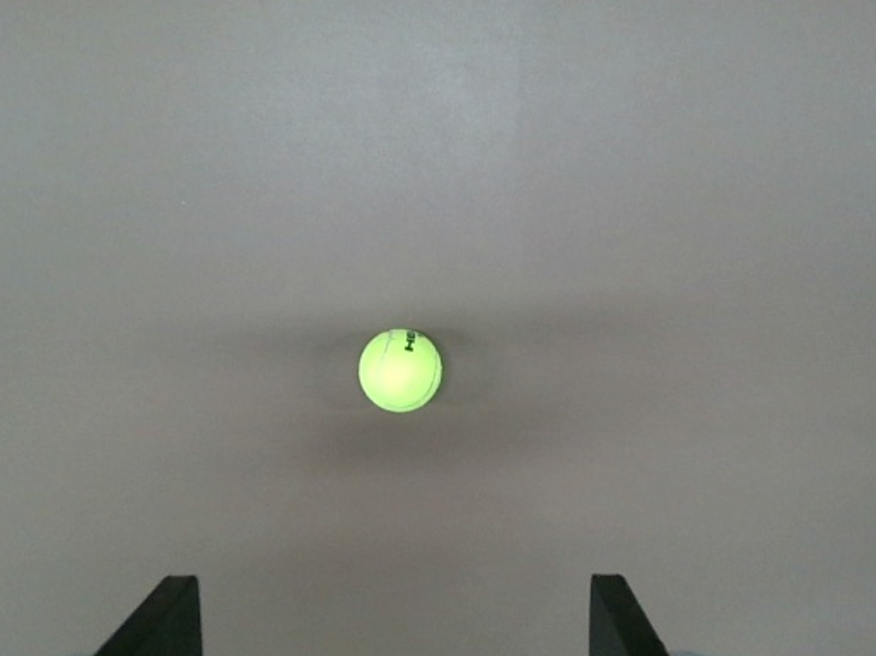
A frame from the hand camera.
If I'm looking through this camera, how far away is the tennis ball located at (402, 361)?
Its depth is about 19.5 inches.
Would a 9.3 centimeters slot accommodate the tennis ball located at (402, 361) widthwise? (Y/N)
Y
